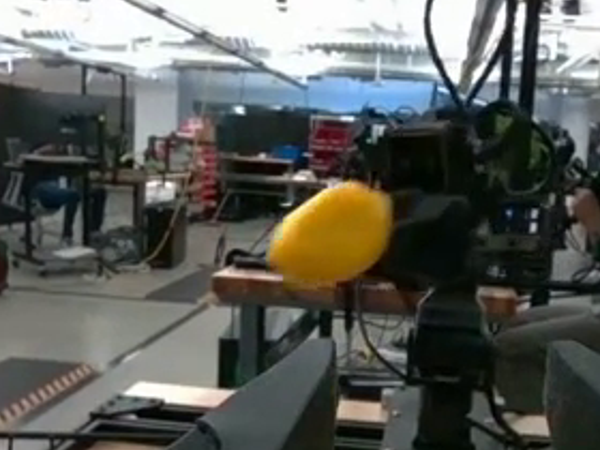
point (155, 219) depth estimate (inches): 219.2
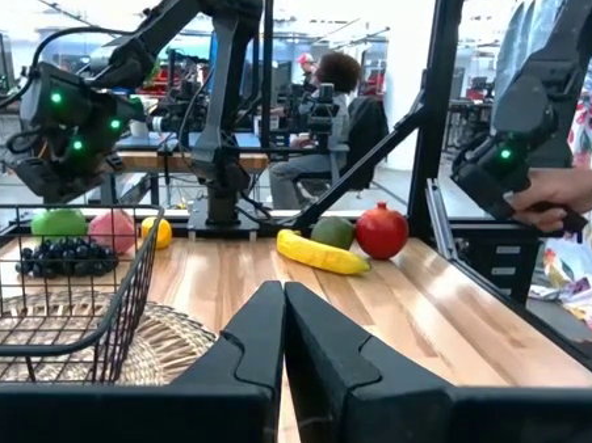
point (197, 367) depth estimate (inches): 2.4
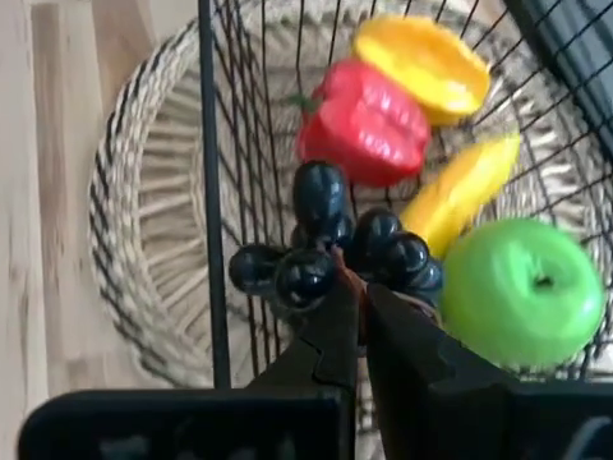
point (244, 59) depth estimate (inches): 12.3
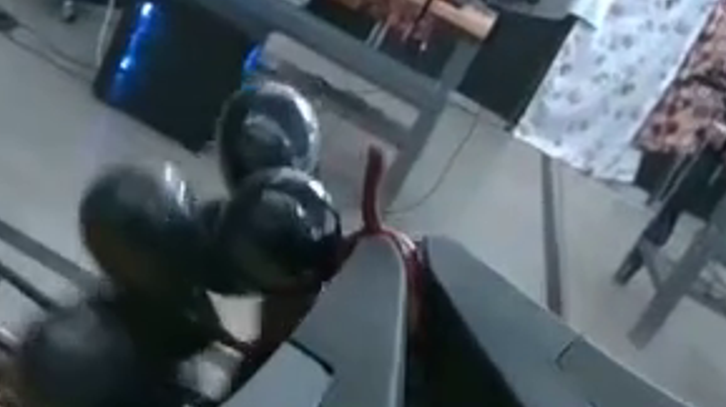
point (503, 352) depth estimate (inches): 2.9
